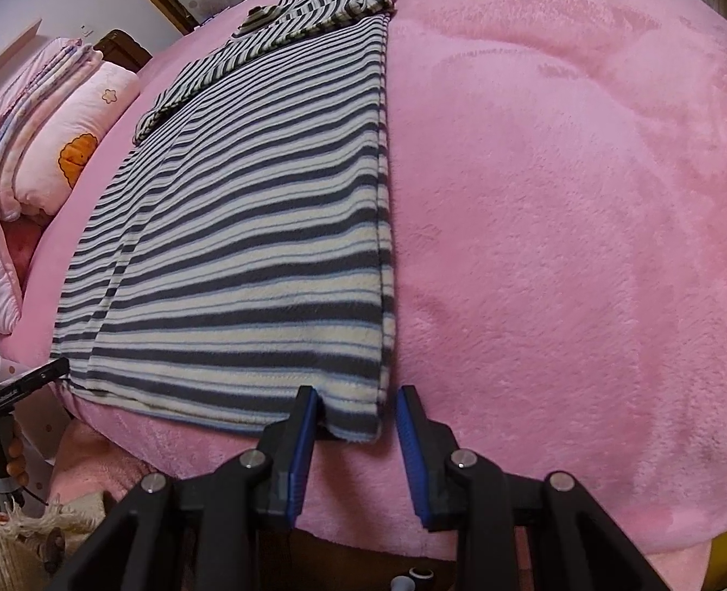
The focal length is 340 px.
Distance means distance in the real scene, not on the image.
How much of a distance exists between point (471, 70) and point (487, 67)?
0.037ft

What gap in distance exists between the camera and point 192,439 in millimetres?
150

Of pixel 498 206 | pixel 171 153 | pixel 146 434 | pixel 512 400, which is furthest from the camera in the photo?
pixel 171 153

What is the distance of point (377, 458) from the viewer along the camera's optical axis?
0.110m

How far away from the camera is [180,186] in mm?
228

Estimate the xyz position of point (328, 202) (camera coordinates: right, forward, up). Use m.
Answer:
(-0.015, 0.145, 0.042)

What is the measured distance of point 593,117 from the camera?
11.6cm

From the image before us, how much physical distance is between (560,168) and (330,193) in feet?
0.334

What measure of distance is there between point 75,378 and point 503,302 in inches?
13.34

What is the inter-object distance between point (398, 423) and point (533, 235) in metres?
0.080

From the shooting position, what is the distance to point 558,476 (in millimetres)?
65

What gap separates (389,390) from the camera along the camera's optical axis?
10.9 cm

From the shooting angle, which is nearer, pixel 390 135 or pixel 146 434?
pixel 390 135

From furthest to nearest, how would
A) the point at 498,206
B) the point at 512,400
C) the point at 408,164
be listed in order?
the point at 408,164 → the point at 498,206 → the point at 512,400

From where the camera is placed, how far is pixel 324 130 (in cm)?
17.3

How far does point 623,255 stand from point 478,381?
0.232 ft

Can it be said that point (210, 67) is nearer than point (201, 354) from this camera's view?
No

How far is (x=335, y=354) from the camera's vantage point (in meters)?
0.115

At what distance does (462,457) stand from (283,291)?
0.310ft

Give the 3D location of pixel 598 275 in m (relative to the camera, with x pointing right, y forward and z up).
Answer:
(0.080, 0.093, 0.008)

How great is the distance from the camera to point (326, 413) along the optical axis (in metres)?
0.111

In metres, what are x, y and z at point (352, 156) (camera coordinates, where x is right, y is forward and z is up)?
(-0.005, 0.151, 0.067)

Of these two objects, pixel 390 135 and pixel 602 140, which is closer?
pixel 602 140
